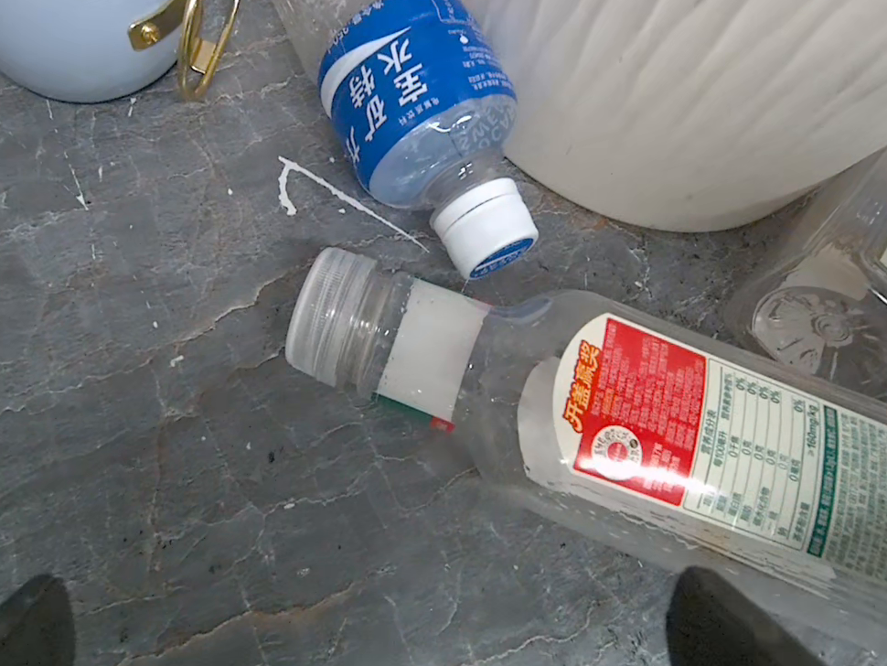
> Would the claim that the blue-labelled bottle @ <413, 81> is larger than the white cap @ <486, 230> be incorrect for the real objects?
No
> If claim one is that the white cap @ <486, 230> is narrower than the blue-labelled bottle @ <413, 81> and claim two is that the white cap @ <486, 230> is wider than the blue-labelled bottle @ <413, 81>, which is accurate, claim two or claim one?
Claim one
